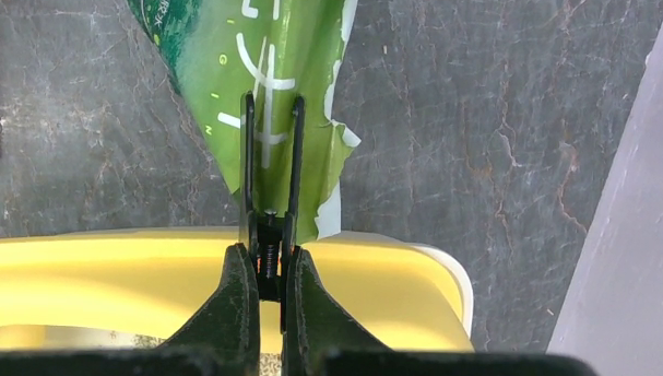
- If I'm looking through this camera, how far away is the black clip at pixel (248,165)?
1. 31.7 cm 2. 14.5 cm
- 2.
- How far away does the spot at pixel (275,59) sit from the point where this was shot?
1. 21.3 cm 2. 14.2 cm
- 2.
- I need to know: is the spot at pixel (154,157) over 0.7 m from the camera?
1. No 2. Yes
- 1.
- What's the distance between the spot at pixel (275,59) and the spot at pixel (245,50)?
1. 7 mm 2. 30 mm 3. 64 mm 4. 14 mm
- 2.
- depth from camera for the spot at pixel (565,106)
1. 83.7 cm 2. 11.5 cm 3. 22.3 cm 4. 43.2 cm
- 4.
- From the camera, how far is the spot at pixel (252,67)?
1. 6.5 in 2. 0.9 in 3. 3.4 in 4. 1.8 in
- 1.
